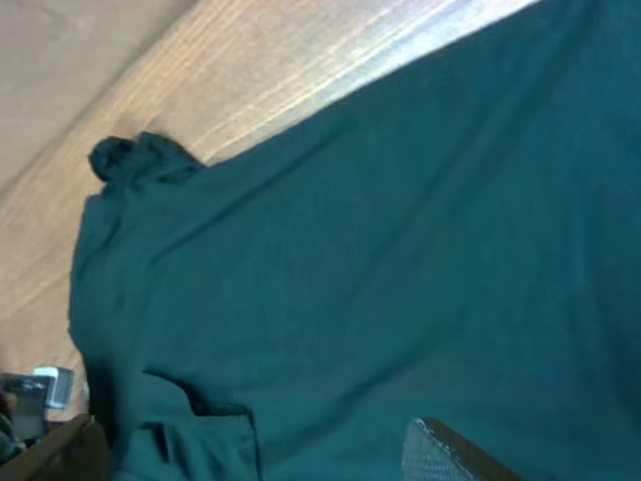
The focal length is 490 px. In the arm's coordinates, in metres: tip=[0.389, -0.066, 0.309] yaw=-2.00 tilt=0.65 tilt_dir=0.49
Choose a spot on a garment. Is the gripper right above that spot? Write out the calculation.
Garment: at (453, 259)
Spot straight below the gripper: (474, 292)
Error right in the picture ≈ -0.016 m
Error up in the picture ≈ 0.025 m
Picture right, in the arm's axes = (cos(yaw), sin(yaw)) = (cos(-2.00), sin(-2.00)) = (-0.416, -0.909)
Picture up, in the arm's axes = (-sin(yaw), cos(yaw)) = (0.909, -0.416)
Move = error right × picture right + error up × picture up = -0.016 × (-0.416, -0.909) + 0.025 × (0.909, -0.416) = (0.029, 0.004) m
Goal = tip + move = (0.389, -0.066) + (0.029, 0.004) = (0.418, -0.062) m
Distance to move = √(0.029² + 0.004²) = 0.029 m
Lined up (within 0.02 m)? 0.029 ≥ 0.02, so no
